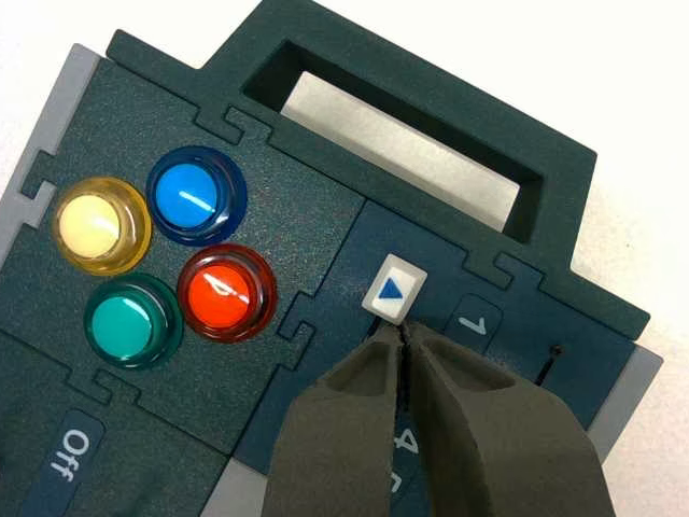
- farther from lens, the surface at <82, 52> or the surface at <516, 395>: The surface at <82, 52>
- measured depth of the bottom slider at <394, 289>: 143 mm
- nearer to lens (the surface at <662, 493> / the carry handle at <408, 97>): The carry handle at <408, 97>
- the surface at <655, 316> minus the surface at <204, 343> depth: 65 mm
